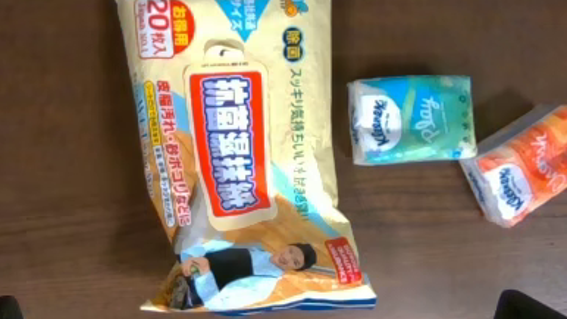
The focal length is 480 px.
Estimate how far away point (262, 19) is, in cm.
27.7
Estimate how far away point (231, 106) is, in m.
0.28
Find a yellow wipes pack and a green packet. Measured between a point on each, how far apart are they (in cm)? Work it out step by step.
Yellow wipes pack: pixel (224, 13), depth ≈ 27.5 cm
Green packet: pixel (410, 109), depth ≈ 29.6 cm
Difference in the image plane ≈ 12.6 cm
Depth difference = 29.6 − 27.5 = 2.1 cm
Total distance = √(difference in the image plane² + depth difference²) = √(12.6² + 2.1²) = 12.8 cm
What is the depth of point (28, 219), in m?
0.29
